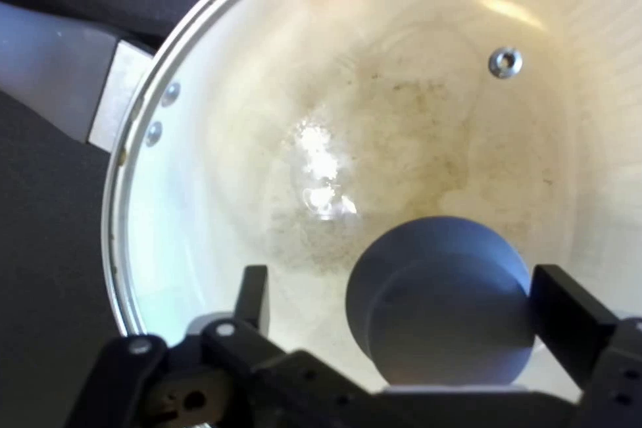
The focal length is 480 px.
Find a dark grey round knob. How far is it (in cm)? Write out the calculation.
Location: (443, 300)
Endpoints: (346, 301), (528, 301)
Span in the image = 528 - 346 = 182 px
Physical span ~ 5.9 cm
Depth = focal length * physical span / span in the image = 480 * 5.9 / 182 = 15.6 cm
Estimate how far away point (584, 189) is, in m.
0.26
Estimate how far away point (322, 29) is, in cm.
23.6
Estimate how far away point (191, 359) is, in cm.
11.3
